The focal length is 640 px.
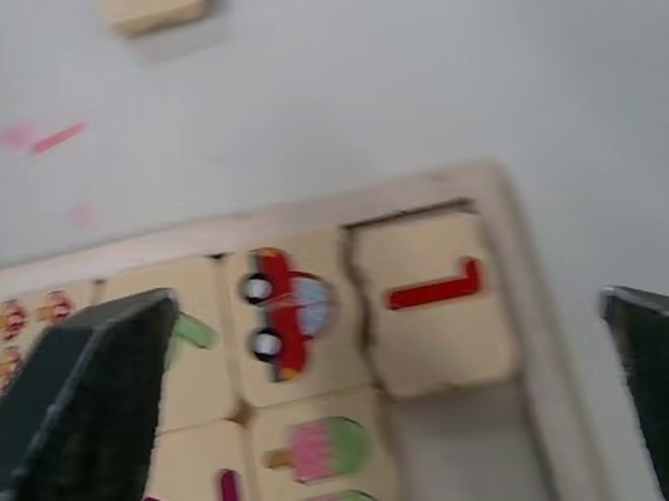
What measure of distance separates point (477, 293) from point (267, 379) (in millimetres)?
47

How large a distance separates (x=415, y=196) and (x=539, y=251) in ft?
0.10

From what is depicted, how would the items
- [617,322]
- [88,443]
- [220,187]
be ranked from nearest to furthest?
[88,443] → [617,322] → [220,187]

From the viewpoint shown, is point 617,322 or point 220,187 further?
point 220,187

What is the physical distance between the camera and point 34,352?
0.231 ft

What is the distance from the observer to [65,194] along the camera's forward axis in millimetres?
151

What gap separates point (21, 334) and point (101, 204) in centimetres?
3.5

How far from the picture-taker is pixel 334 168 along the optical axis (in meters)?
0.15

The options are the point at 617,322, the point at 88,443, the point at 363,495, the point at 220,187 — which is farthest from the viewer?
the point at 220,187

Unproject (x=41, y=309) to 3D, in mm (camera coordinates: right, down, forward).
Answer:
(-66, 13, 140)

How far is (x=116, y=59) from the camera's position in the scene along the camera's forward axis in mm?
163

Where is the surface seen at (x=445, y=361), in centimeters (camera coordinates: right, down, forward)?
(2.2, 2.2, 12.7)

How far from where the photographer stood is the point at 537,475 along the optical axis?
11.9 cm

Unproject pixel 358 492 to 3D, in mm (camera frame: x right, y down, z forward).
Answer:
(5, 46, 120)

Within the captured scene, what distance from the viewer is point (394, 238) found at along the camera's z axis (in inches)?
5.40

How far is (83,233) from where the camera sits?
0.15m

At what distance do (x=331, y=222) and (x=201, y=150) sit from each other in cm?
3.7

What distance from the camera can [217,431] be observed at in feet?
0.41

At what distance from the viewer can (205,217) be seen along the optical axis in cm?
14.5

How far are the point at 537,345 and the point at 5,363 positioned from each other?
11.4 cm

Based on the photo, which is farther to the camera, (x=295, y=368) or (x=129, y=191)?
(x=129, y=191)

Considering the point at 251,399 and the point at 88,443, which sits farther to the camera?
the point at 251,399

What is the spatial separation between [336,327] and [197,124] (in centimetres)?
6.2
